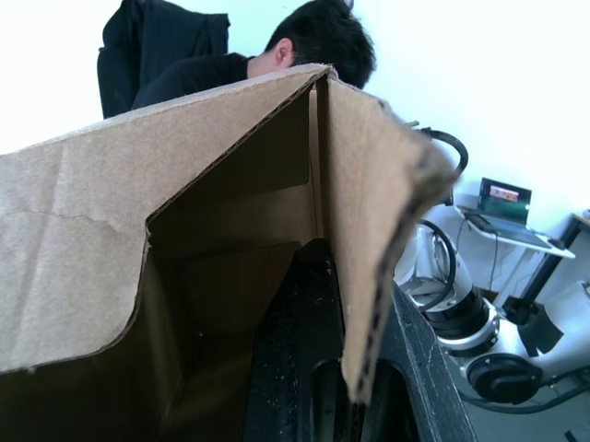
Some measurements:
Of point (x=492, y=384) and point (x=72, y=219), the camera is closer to point (x=72, y=219).
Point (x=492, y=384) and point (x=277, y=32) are 85.4 cm apart.
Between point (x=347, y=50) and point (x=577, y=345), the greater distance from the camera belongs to point (x=347, y=50).
